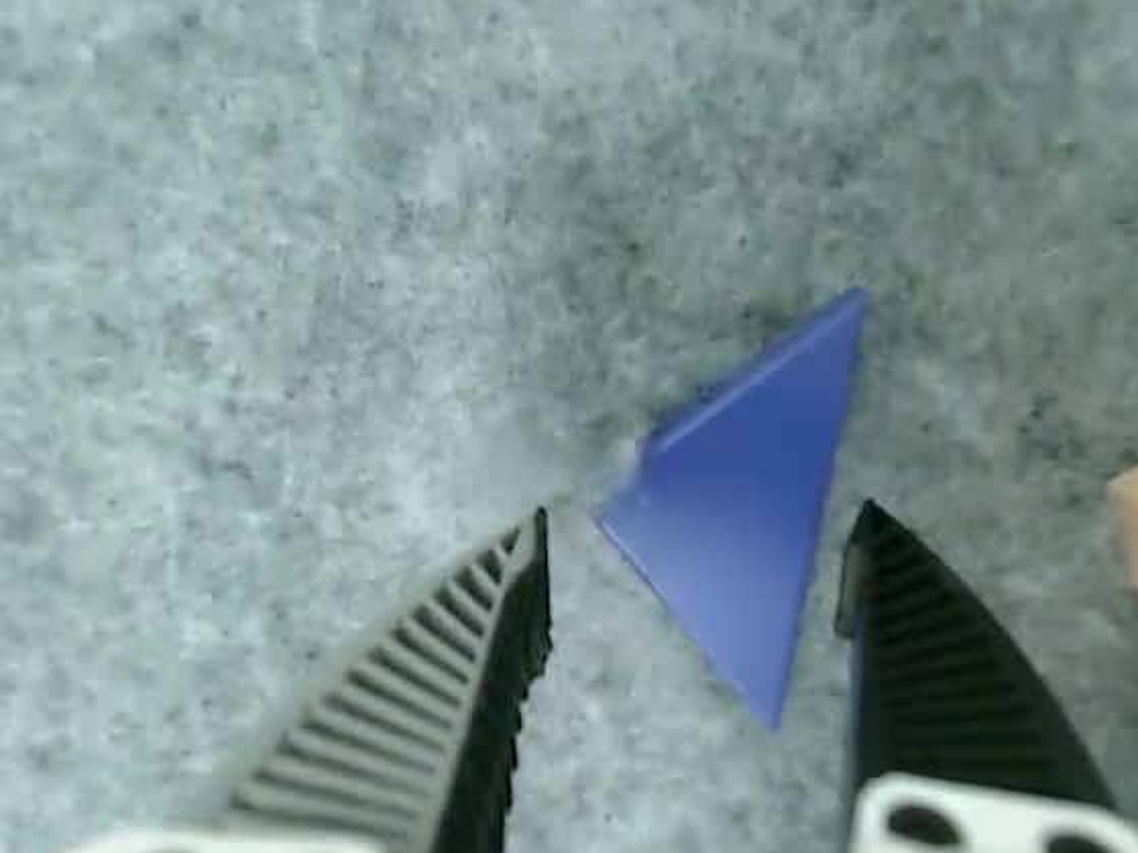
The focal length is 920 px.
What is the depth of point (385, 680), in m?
0.092
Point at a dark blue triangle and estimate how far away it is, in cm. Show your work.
Pixel: (744, 481)
Edges: (637, 468), (824, 509)
Size in pixels = √((824 - 637)² + (509 - 468)²) = 191 px
Physical size ≈ 2.7 cm
Depth = focal length · physical size / size in pixels = 920 · 2.7 / 191 = 13.0 cm
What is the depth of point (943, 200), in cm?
12.9
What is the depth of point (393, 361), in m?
0.133
